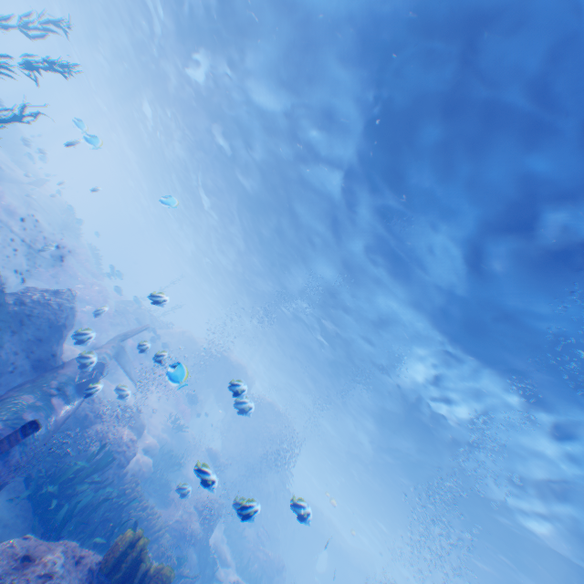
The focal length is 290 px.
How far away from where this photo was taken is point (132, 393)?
18578 millimetres

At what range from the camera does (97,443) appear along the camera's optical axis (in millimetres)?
8797

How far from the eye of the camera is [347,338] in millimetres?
18391

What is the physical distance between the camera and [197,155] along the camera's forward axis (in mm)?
22625

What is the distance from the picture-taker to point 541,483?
11.8 meters

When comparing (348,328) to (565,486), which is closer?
(565,486)

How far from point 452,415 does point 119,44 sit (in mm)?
35595

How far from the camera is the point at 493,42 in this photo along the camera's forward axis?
6523 mm

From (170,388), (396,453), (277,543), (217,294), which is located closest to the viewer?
(396,453)

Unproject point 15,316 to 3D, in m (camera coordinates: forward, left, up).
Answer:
(8.31, 7.88, -0.69)

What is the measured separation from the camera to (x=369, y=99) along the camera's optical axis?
9.47 metres

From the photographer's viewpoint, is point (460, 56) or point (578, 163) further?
point (460, 56)

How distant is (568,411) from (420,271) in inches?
252

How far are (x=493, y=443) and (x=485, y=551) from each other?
1112cm

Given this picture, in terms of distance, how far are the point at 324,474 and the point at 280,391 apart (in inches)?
644

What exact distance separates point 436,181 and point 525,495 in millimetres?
14256

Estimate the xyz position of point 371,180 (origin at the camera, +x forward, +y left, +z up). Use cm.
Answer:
(1095, -299, 419)

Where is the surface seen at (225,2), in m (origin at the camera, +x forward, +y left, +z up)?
(12.29, 2.78, 12.19)

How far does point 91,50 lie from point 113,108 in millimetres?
5655

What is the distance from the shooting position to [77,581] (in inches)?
171

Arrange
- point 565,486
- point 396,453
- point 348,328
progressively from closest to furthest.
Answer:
point 565,486 < point 348,328 < point 396,453

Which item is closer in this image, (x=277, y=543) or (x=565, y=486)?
(x=565, y=486)

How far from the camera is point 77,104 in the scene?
55.5 m
